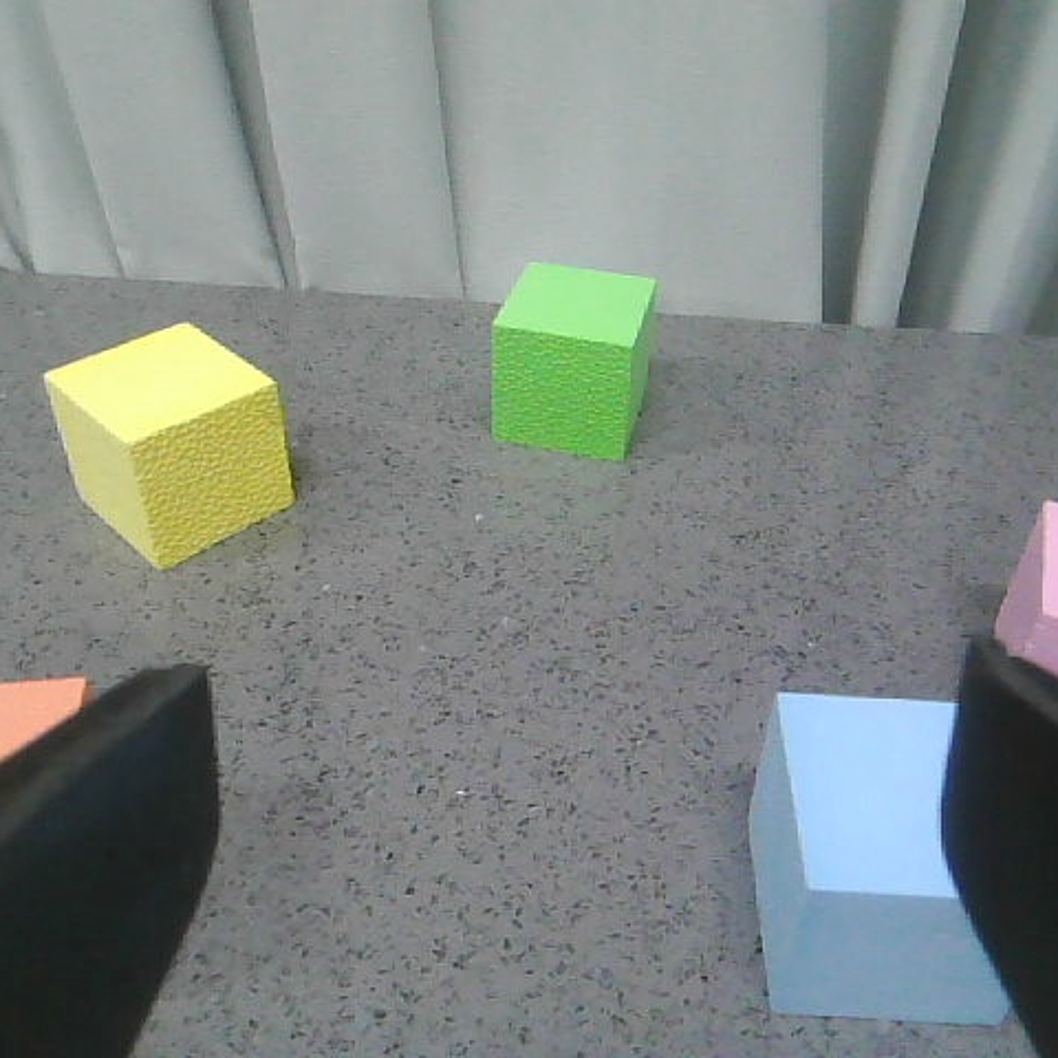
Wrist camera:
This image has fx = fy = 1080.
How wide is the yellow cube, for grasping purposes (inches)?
3.5 inches
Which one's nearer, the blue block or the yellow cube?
The blue block
